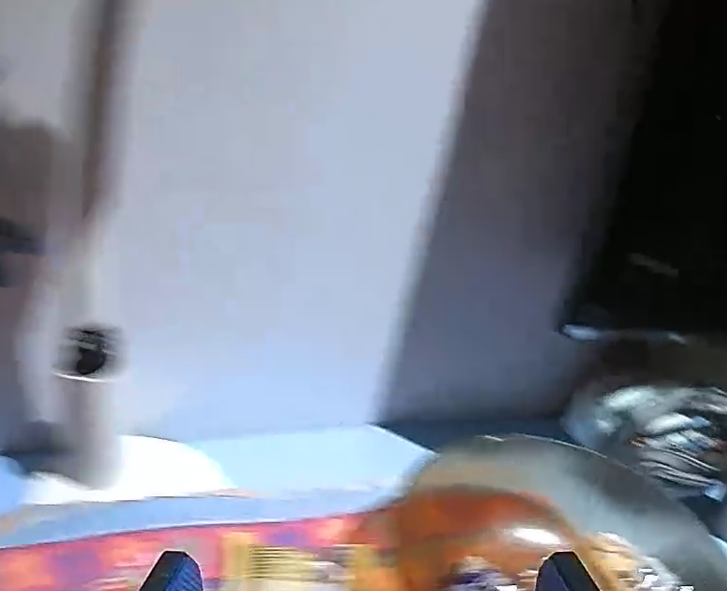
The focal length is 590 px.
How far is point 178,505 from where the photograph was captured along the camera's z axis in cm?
37.2

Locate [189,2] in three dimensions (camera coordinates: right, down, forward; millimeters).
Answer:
(-113, -201, 349)

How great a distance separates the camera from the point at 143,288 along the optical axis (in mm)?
428

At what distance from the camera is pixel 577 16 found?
454mm

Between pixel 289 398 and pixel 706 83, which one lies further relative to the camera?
pixel 289 398

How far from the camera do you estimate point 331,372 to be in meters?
0.53

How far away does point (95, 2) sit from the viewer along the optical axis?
0.30 meters

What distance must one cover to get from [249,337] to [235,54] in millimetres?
228

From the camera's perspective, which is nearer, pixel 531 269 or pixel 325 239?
pixel 325 239

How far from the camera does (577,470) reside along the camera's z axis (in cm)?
45.6

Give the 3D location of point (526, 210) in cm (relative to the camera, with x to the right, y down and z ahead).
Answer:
(14.9, -8.1, 52.5)

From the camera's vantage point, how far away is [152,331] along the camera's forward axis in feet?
1.46

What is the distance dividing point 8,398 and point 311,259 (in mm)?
277

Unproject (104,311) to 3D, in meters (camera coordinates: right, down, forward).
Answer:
(-0.172, 0.005, 0.368)

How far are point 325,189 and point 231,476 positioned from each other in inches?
9.64

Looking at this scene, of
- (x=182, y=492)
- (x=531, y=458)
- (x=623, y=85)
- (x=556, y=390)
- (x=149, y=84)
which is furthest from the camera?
(x=556, y=390)

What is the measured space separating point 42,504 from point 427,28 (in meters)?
0.45

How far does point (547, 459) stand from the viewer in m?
0.46

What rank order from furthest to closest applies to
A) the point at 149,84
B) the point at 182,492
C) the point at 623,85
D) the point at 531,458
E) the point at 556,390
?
the point at 556,390, the point at 623,85, the point at 531,458, the point at 182,492, the point at 149,84

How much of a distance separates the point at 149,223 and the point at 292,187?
0.360 feet

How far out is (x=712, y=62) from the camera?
387 millimetres

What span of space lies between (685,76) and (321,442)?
450 mm

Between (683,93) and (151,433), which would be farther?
(151,433)
